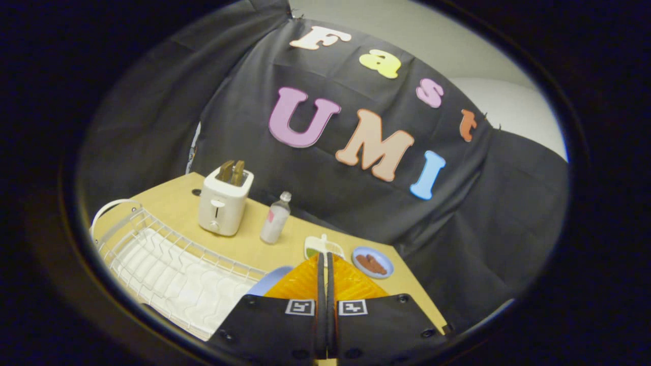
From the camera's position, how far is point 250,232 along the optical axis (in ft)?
1.61

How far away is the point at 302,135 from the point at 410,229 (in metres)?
0.84

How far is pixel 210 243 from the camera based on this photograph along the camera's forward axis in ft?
1.18

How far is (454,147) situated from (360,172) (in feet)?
2.17

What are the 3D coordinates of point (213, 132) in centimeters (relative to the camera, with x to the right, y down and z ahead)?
(-60.3, -34.0, 66.3)

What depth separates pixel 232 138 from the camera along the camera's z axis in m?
0.69

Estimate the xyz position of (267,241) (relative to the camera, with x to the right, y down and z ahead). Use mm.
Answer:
(-192, 183, 470)

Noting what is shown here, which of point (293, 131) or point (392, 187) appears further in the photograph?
point (392, 187)

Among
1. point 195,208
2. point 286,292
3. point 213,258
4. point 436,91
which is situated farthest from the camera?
point 436,91

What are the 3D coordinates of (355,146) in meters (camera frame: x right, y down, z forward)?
(0.123, -0.236, 0.753)

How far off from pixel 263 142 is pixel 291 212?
1.408ft

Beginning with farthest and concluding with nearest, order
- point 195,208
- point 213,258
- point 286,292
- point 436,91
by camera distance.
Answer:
point 436,91, point 195,208, point 213,258, point 286,292

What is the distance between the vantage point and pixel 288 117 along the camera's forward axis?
2.295 ft

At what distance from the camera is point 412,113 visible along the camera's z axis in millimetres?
720

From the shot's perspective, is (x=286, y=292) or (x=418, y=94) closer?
(x=286, y=292)

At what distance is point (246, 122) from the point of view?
67.5cm

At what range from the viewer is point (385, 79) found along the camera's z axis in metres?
0.65

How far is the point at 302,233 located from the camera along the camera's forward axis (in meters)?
0.63

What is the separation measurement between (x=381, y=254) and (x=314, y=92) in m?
0.91

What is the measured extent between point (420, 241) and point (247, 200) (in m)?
1.02

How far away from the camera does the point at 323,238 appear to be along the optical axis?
626 mm

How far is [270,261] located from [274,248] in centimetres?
6.3

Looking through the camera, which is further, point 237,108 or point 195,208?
point 237,108
